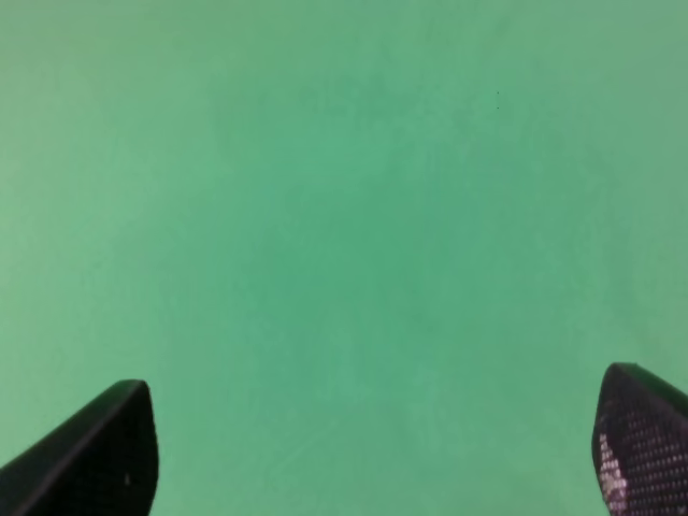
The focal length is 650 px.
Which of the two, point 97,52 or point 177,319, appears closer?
point 177,319

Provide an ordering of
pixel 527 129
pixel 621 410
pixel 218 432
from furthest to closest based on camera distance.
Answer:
1. pixel 527 129
2. pixel 218 432
3. pixel 621 410

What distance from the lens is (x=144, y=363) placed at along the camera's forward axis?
0.357 meters

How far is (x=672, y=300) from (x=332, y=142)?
0.216 m

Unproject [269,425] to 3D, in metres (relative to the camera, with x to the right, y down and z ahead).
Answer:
(-0.038, 0.088, 0.338)

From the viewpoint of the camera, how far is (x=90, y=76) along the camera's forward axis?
0.450m

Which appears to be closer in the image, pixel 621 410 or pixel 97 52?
pixel 621 410

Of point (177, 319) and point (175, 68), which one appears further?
point (175, 68)

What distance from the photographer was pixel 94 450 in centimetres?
8.7

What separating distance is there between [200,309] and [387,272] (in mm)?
108

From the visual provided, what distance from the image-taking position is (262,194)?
401mm

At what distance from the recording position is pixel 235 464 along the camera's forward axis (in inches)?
13.00

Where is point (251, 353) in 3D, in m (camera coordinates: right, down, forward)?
(-0.050, 0.054, 0.356)

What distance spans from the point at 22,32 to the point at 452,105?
0.310m

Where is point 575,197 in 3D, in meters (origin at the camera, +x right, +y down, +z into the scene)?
(0.137, -0.034, 0.387)

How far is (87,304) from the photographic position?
14.74 inches

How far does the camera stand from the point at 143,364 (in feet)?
1.169

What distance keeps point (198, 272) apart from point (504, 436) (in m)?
0.190

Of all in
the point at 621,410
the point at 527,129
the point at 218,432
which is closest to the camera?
the point at 621,410

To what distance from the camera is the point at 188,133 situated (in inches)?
16.69

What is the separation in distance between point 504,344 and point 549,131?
14.4 cm

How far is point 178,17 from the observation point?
46.9 centimetres

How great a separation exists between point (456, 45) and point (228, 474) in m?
0.307
